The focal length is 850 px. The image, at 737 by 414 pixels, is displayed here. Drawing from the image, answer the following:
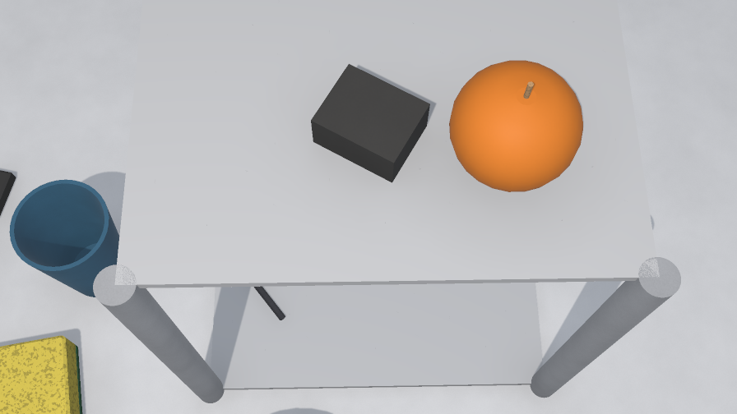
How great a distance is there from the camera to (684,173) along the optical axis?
711 mm

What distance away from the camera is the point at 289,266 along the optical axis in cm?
39.3

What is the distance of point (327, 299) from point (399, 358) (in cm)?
7.2

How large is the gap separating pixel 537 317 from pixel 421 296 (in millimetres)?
91

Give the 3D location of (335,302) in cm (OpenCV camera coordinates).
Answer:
(-2.6, 7.5, 66.1)

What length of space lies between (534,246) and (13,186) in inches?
18.92

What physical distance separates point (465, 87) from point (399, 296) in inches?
12.10

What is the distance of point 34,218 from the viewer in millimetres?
607

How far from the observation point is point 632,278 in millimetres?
393

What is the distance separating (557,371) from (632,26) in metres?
0.358

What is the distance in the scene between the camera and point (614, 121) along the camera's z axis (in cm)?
42.3

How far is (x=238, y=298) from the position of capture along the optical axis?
2.170 ft

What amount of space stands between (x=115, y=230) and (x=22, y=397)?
0.135 m

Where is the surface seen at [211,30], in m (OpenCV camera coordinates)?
(-0.081, -0.092, 0.441)

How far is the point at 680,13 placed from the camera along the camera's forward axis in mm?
772

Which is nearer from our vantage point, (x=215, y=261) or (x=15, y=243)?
(x=215, y=261)

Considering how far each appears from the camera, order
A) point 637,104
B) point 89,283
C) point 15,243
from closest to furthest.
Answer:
point 15,243 < point 89,283 < point 637,104

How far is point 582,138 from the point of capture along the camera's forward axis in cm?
41.9

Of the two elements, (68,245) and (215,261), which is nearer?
(215,261)

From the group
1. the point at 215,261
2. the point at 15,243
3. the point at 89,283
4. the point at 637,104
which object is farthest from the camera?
the point at 637,104

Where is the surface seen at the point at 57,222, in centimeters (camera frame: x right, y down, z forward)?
(-23.1, 1.1, 63.1)

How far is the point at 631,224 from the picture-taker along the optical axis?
0.402m
